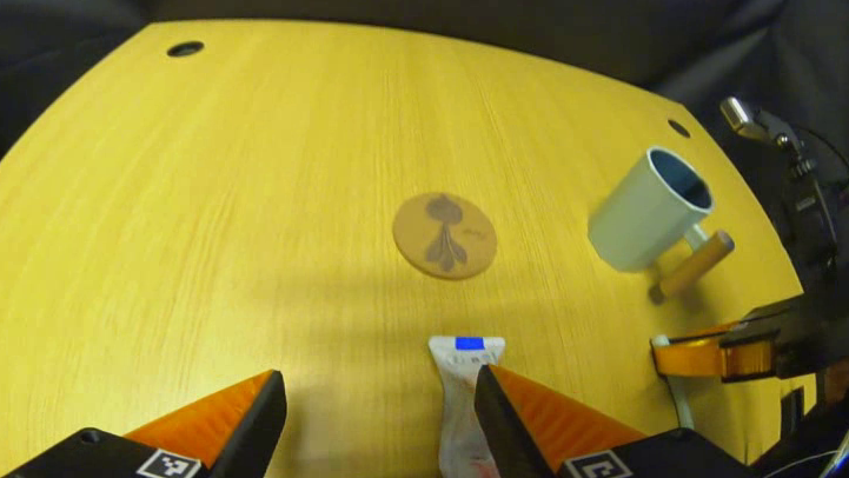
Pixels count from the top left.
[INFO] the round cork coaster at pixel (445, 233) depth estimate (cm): 28.0
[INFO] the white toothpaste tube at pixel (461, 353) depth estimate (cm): 20.2
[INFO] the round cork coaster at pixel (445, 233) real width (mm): 80
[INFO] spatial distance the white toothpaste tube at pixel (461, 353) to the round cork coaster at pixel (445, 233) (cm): 10.9
